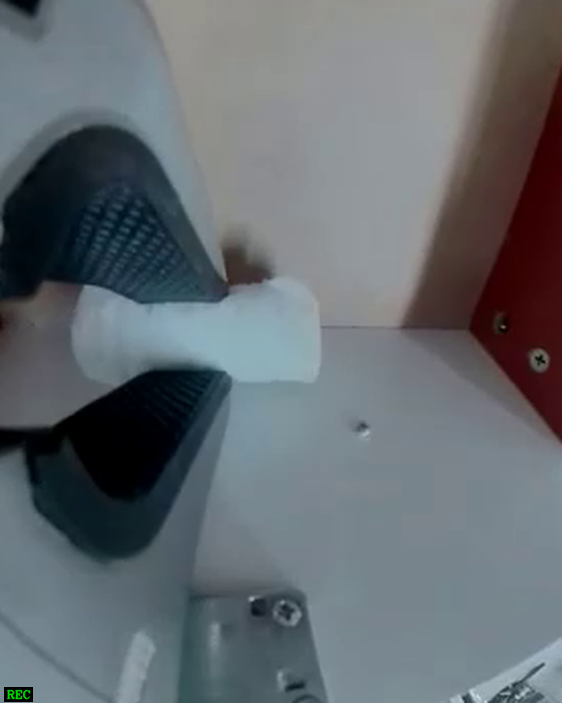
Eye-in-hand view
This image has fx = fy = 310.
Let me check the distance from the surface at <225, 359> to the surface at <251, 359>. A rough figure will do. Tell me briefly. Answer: Close to 1 centimetre.
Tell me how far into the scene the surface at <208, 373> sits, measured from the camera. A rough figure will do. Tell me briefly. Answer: Roughly 11 centimetres from the viewpoint.
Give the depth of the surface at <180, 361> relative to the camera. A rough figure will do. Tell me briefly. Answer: Maybe 11 centimetres.
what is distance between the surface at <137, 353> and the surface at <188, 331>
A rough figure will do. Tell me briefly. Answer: Estimated: 2 centimetres.
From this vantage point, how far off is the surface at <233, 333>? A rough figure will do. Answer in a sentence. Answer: It's about 11 centimetres away.
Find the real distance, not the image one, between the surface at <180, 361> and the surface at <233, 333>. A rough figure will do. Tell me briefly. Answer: Best guess: 2 centimetres.
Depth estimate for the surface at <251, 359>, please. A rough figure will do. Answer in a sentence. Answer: The camera is 11 centimetres from the surface at <251, 359>.
